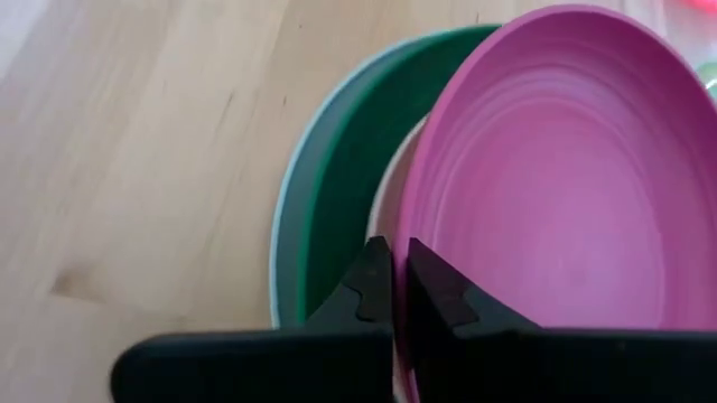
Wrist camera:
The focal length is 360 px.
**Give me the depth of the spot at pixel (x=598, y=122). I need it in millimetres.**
163 millimeters

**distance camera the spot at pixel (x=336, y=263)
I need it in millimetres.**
142 millimeters

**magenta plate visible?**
Yes

